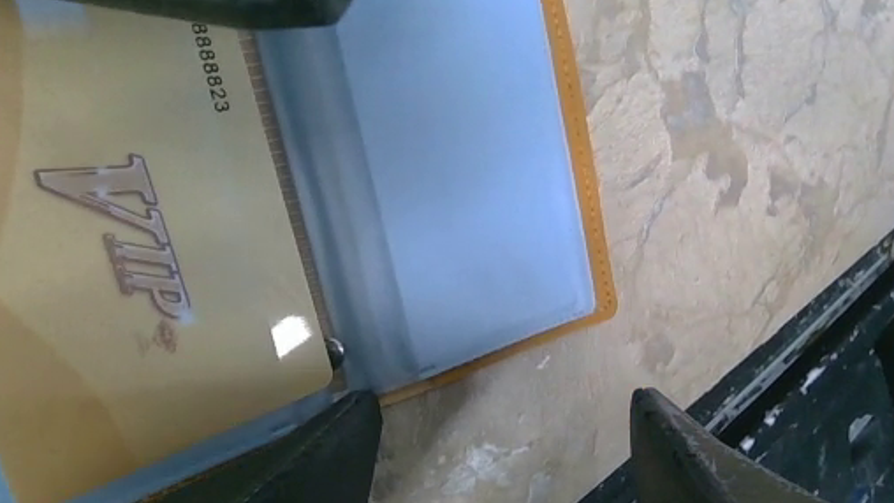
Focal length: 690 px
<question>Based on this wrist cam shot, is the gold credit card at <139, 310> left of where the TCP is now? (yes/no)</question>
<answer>Yes.</answer>
